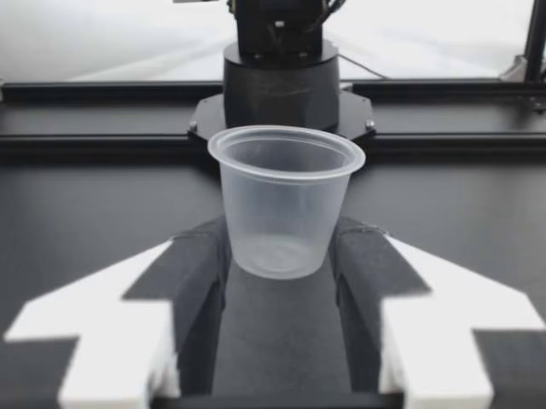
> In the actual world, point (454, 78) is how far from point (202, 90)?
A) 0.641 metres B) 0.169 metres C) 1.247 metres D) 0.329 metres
D
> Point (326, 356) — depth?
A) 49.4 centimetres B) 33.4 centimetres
B
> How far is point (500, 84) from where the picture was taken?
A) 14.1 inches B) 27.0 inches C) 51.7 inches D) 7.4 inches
B
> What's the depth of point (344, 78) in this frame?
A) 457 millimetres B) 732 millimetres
B
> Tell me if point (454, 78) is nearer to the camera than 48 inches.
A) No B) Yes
B
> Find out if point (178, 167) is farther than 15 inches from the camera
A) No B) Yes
B
